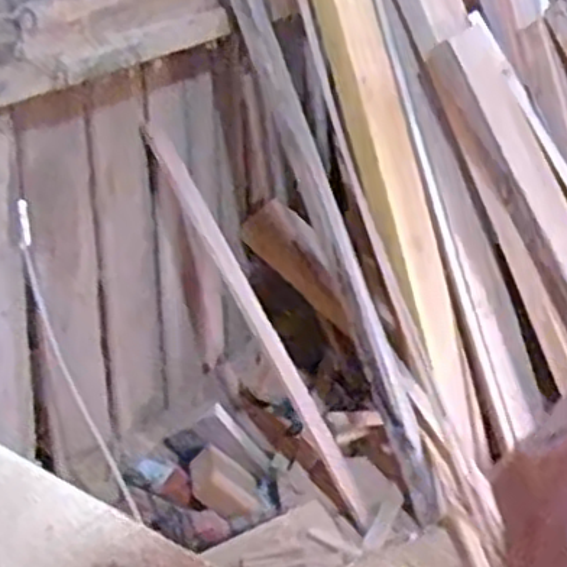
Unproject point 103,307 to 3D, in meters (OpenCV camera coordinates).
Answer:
(-0.348, 0.043, 1.747)

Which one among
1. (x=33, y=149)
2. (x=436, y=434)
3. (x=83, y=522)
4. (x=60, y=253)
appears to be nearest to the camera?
(x=83, y=522)

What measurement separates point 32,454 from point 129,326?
1.007 ft

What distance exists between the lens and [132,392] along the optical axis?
1.849 m

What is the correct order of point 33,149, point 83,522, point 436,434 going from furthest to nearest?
point 436,434
point 33,149
point 83,522

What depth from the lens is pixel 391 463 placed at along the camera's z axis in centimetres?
185.0

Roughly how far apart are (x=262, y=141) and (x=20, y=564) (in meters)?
1.489

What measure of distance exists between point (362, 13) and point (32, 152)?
0.700 meters

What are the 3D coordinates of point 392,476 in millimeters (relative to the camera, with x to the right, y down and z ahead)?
(227, 393, 1835)

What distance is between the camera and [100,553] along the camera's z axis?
21.97 inches

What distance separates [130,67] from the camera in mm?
1506

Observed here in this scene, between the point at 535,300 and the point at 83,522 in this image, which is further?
the point at 535,300

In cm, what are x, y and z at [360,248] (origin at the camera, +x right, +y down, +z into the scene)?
(15.6, -7.2, 175.0)

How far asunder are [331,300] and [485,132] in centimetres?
61.6

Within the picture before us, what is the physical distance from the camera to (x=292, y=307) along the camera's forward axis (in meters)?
2.015

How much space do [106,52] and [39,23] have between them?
0.482ft

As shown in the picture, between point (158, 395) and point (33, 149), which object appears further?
point (158, 395)

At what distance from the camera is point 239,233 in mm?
1940

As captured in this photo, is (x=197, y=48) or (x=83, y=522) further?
(x=197, y=48)

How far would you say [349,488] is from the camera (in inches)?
71.76

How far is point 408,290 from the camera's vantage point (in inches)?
70.95

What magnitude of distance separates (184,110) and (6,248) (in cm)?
47.1

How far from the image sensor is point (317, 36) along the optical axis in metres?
1.627
